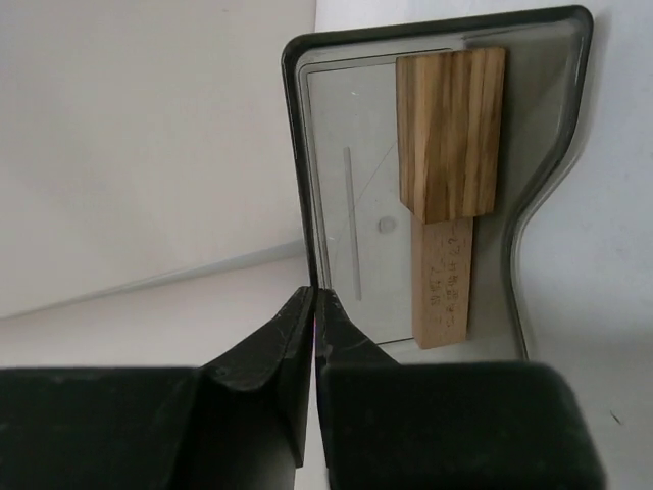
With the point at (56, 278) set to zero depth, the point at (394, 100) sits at -16.0in.
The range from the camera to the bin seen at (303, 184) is 6.2in.
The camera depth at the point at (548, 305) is 5.7in.
